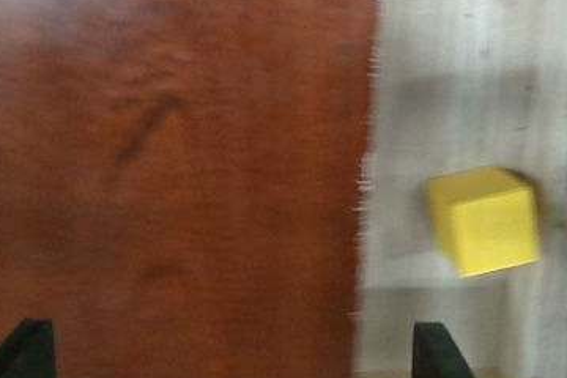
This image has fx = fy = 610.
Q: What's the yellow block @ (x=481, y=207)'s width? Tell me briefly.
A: A grasp on the yellow block @ (x=481, y=207) requires a jaw opening of about 61mm.
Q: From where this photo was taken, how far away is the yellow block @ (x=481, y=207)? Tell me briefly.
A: In camera coordinates, the yellow block @ (x=481, y=207) has a depth of 365mm.
